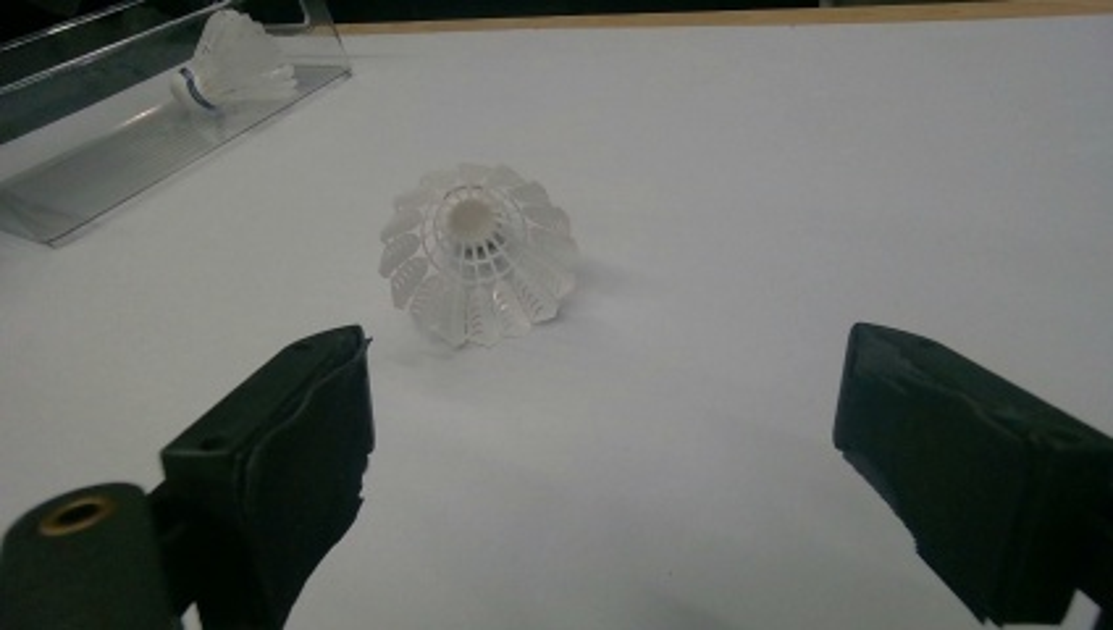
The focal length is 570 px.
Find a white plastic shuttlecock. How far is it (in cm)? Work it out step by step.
Pixel: (481, 253)
Edge pixels: (384, 255), (576, 255)
Size in the image = 576 − 384 = 192 px
Physical size ≈ 6.4 cm
Distance = focal length × physical size ÷ size in the image = 570 × 6.4 ÷ 192 = 19.0 cm
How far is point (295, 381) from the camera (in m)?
0.08
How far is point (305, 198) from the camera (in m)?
0.31
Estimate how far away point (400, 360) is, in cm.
20.4
